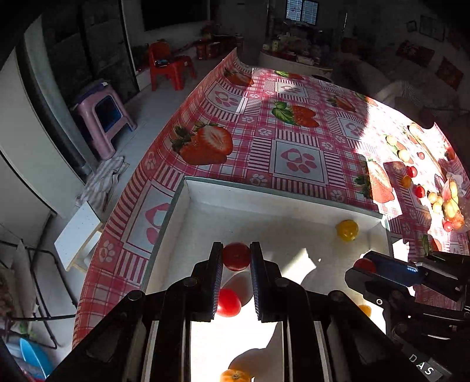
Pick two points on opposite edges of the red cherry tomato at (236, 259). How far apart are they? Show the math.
Physical size: about 1.9 cm
Opposite edges: (236, 242), (236, 271)
Apparent size = 271 - 242 = 29 px
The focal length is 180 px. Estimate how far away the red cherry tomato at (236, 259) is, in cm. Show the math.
Distance from the camera = focal length * physical size / apparent size = 180 * 1.9 / 29 = 11.8 cm
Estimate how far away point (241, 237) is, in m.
0.163
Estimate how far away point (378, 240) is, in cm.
14.6
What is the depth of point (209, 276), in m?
0.086
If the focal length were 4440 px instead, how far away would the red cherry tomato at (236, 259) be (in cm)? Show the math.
Distance from the camera = focal length * physical size / apparent size = 4440 * 1.9 / 29 = 290.9 cm
